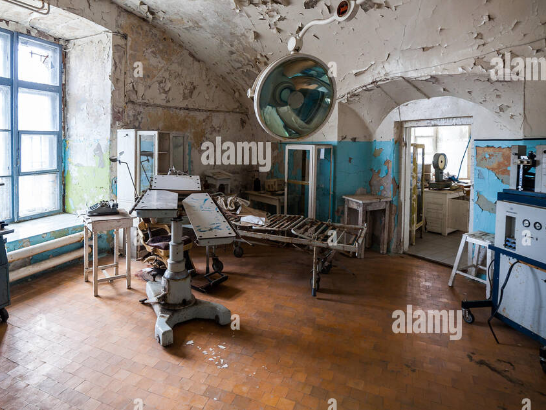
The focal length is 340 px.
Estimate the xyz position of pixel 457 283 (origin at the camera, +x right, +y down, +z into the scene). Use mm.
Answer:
(2501, 1058, 5142)

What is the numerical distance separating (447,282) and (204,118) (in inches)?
200

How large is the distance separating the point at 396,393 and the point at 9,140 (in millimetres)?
5702

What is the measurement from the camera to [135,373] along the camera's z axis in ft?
9.09

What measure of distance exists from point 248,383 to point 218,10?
4.87m

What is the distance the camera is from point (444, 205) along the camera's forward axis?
7530 mm

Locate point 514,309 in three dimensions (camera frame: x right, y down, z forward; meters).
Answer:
(2.35, 1.01, 3.76)

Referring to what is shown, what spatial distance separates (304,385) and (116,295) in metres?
2.57

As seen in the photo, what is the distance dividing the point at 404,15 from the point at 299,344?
3.84 m

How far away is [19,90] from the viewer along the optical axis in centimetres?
474

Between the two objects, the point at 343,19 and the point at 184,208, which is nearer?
the point at 343,19

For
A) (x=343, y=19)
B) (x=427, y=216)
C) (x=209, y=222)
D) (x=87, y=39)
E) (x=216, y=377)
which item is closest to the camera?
(x=343, y=19)

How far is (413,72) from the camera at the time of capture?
15.1 ft

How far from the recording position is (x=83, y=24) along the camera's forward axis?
476 centimetres

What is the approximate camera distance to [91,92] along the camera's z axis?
5.20 meters

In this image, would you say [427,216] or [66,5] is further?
[427,216]

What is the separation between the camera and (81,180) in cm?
544

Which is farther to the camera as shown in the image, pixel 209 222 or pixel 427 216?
pixel 427 216

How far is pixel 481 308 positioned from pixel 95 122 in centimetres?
594

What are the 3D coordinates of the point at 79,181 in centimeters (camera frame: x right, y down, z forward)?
(-327, -39, 545)

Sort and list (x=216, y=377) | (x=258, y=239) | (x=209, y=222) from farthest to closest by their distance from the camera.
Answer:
(x=258, y=239) > (x=209, y=222) > (x=216, y=377)

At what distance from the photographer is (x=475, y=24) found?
153 inches

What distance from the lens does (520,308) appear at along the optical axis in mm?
3698
